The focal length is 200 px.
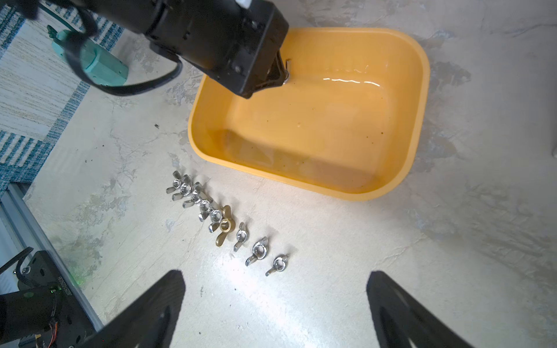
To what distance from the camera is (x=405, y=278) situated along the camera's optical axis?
20.4cm

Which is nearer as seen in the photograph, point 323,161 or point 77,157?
point 323,161

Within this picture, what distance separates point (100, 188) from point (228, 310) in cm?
32.4

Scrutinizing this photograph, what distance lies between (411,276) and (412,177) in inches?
3.87

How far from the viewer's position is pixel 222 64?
16.6 centimetres

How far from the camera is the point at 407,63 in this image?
19.3 centimetres

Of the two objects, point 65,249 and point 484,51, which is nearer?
point 484,51

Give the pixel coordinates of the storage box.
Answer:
(301,180)

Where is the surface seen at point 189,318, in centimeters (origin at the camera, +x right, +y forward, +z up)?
(-11.5, 26.4, -18.5)

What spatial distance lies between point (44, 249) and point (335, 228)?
540mm

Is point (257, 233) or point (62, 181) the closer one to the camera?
point (257, 233)

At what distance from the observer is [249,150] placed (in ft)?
0.94

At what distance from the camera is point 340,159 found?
246 millimetres

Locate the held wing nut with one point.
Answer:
[286,78]

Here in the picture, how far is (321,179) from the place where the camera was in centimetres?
24.8

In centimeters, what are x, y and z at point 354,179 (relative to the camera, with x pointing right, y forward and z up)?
(9.6, 23.7, -0.8)

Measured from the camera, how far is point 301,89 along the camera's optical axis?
28.3 centimetres

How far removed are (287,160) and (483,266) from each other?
222 mm

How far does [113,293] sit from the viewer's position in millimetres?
309
